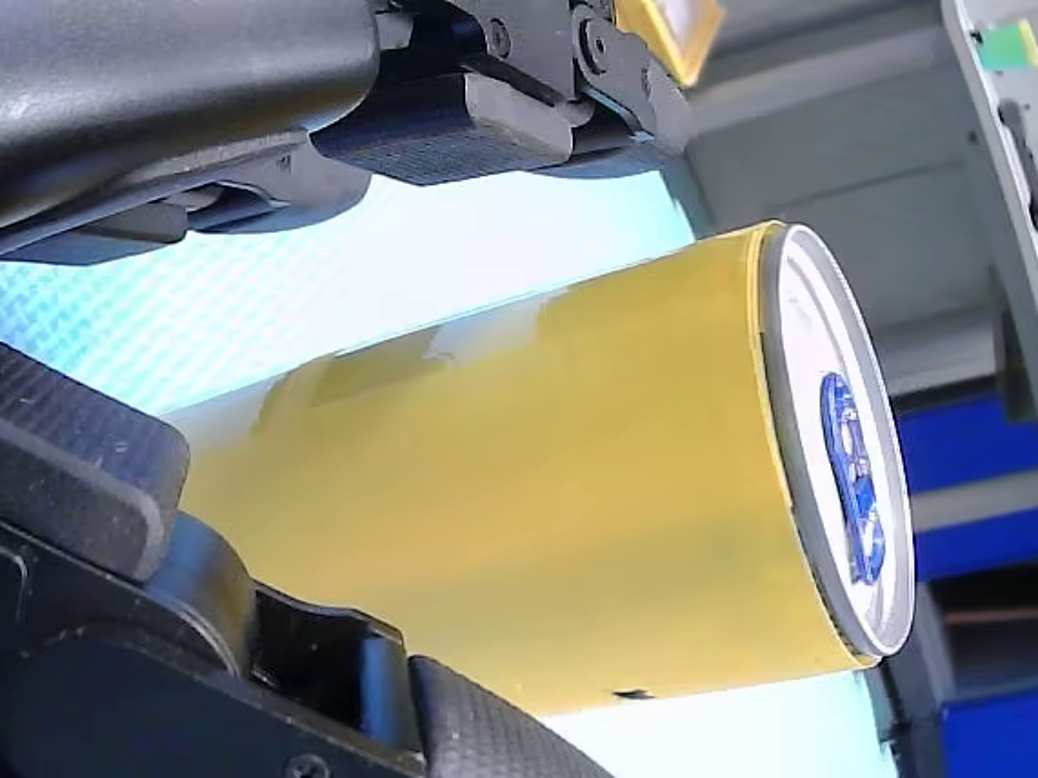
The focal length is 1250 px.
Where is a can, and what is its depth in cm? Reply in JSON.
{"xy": [546, 493], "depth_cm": 13.8}
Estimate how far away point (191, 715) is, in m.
0.084
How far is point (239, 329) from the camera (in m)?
0.260
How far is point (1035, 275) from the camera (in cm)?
152.3
